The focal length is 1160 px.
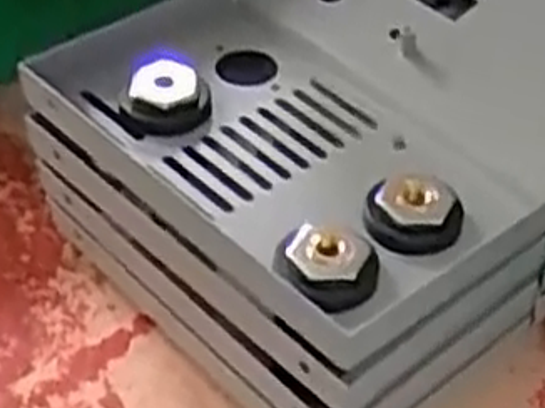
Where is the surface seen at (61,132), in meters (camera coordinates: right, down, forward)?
(-0.069, -0.023, 0.387)

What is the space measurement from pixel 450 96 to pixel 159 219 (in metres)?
0.107

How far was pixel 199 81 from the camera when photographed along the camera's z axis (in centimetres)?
39.9

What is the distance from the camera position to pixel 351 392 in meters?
0.317

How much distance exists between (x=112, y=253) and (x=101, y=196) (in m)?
0.026

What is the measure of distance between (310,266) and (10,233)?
168 mm

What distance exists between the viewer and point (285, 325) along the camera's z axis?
327 mm

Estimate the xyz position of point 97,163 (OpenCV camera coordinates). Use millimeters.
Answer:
(-55, -13, 372)

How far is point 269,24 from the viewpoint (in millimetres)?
436

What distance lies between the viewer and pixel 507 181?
351 mm

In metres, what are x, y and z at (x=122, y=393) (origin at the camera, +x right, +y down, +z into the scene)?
(-0.052, 0.066, 0.401)

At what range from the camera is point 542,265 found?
14.47 inches

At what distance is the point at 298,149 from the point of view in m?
0.384

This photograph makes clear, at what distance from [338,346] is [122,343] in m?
0.127

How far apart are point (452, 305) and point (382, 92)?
0.320 ft

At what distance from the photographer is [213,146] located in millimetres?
377

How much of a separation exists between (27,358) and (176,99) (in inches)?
4.16

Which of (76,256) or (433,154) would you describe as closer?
(433,154)

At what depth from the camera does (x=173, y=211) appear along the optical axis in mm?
347
